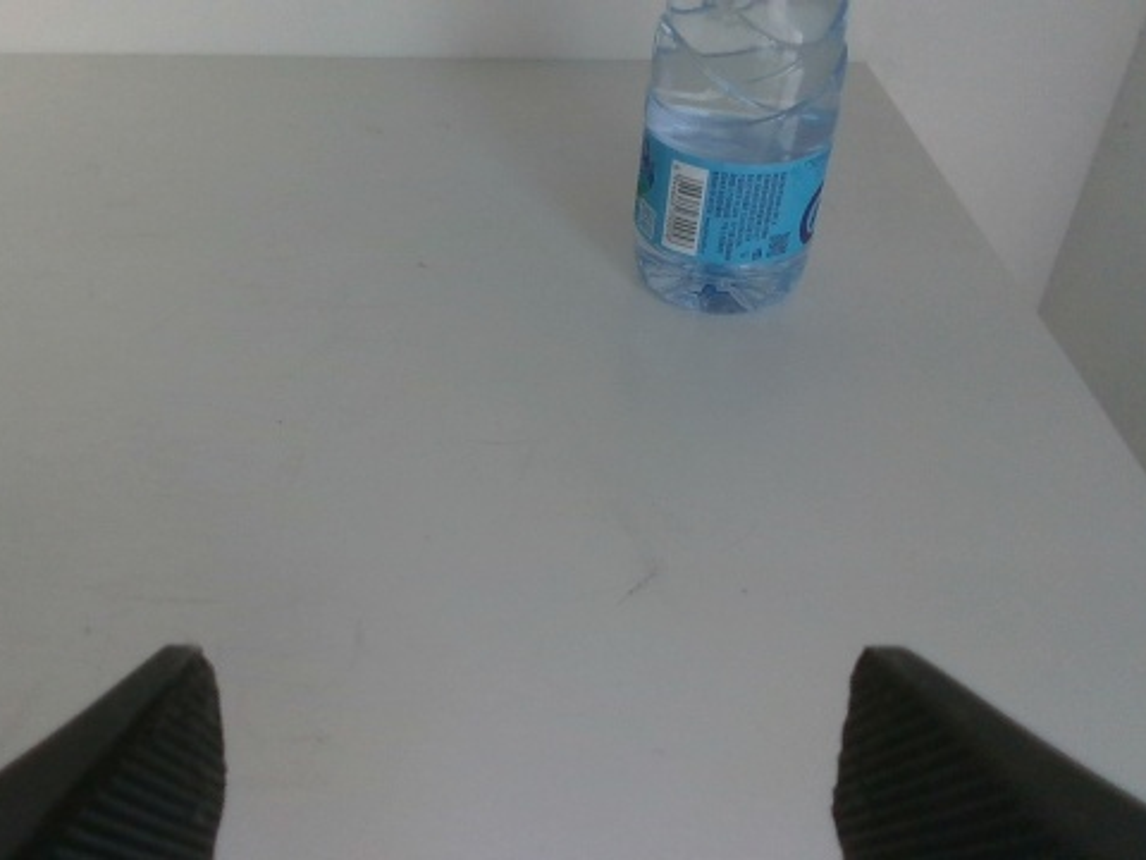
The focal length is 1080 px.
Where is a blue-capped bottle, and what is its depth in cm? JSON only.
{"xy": [748, 72], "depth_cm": 34.3}
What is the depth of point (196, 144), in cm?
50.6
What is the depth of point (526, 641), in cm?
28.1
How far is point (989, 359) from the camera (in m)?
0.379
